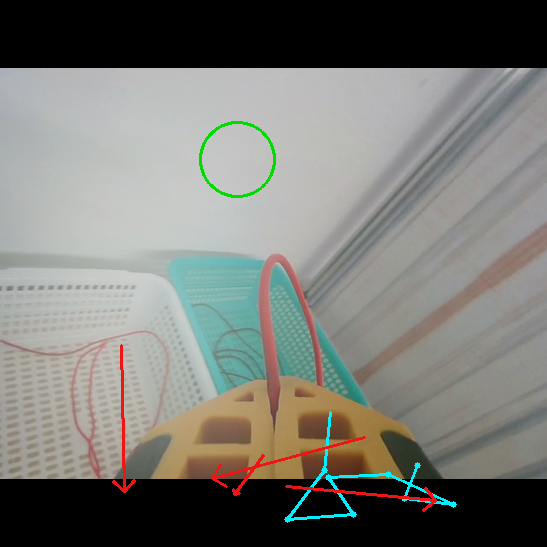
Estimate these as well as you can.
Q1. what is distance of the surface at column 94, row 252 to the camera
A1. 0.554 m

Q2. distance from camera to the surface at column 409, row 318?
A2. 0.743 m

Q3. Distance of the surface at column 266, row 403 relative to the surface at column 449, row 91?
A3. 0.779 m

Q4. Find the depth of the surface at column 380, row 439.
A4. 0.060 m

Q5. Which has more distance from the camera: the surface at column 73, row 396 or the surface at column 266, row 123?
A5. The surface at column 266, row 123

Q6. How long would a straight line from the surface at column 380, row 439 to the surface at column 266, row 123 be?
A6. 0.518 m

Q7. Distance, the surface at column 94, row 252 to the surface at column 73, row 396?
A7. 0.237 m

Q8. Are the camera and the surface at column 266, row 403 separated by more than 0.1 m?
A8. No

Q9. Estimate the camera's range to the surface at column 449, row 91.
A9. 0.652 m

